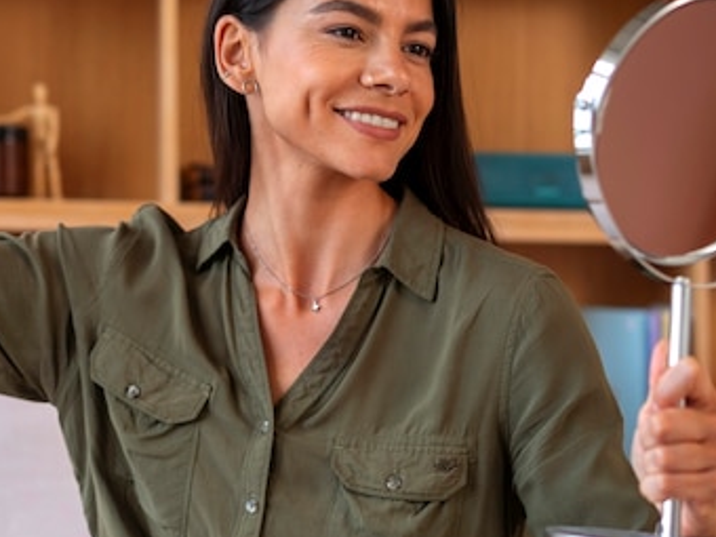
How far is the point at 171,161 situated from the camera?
318cm

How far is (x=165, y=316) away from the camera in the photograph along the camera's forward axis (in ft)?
5.79

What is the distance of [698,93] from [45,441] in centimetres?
139

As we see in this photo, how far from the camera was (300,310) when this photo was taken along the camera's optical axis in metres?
1.75

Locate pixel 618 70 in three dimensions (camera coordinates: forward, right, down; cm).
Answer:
(103, 15, -11)

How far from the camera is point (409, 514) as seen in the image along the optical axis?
5.34 ft

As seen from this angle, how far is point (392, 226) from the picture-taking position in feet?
5.74

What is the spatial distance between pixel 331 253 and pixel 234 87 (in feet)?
0.67

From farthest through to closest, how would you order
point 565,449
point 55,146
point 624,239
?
point 55,146 > point 565,449 > point 624,239

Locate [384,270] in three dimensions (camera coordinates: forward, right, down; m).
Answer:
(1.73, 0.02, 0.00)

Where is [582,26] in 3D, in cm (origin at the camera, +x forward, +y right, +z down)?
(363, 45, -48)

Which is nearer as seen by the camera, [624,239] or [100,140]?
[624,239]

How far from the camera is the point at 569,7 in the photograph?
3.62m

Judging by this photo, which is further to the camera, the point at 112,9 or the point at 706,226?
the point at 112,9

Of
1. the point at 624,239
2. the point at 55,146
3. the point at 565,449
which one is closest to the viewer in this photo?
the point at 624,239

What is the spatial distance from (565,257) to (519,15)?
0.49 metres

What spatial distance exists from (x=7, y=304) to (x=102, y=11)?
70.3 inches

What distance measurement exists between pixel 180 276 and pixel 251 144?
0.62 feet

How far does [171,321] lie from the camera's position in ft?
5.77

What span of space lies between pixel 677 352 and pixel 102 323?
837 mm

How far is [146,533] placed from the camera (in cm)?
173

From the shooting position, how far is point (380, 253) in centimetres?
174
